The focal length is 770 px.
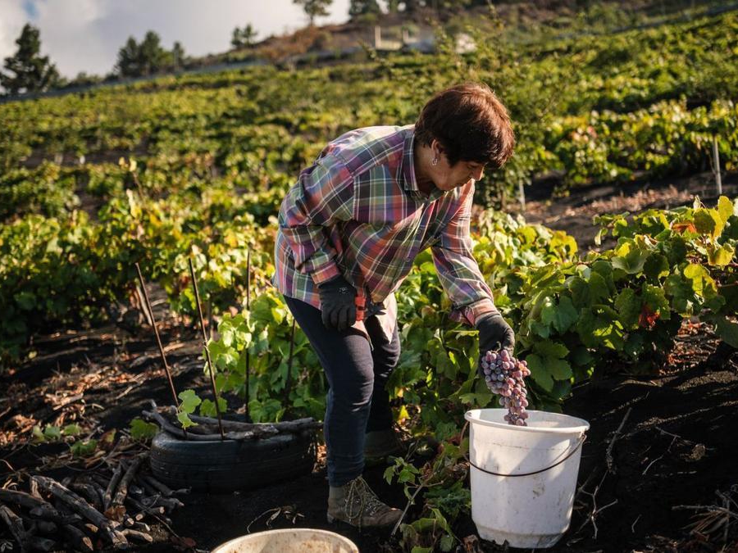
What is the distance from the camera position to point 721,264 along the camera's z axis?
2315mm

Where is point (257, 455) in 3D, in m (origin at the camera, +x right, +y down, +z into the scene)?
(-0.45, 0.73, 3.18)

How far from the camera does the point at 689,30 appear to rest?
24382 mm

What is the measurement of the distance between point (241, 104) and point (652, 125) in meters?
25.6

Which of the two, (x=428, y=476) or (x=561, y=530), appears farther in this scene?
(x=428, y=476)

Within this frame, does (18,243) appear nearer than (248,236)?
No

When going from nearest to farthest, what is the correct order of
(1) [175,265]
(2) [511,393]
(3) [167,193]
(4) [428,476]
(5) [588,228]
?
1. (2) [511,393]
2. (4) [428,476]
3. (1) [175,265]
4. (5) [588,228]
5. (3) [167,193]

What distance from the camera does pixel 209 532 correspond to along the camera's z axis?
2986 millimetres

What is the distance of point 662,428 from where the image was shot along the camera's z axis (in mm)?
2603

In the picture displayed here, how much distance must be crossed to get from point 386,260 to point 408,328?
2.63 feet

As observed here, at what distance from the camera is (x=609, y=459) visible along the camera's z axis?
8.32 ft

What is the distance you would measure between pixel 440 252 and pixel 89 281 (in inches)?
160

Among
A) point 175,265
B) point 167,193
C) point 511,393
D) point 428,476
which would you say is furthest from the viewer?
point 167,193

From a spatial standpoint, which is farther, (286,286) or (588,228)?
(588,228)

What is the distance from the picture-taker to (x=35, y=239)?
742 cm

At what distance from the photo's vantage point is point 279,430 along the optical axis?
326 centimetres

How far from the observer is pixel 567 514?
2243 millimetres

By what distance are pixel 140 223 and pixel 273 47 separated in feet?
171

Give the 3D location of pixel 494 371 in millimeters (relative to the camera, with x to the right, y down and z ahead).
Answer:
(370, 279, 2257)

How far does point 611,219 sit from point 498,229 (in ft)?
3.67

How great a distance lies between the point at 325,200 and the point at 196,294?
108 cm

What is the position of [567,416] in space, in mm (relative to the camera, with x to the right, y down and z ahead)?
(600, 423, 2310)

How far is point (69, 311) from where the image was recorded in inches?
271
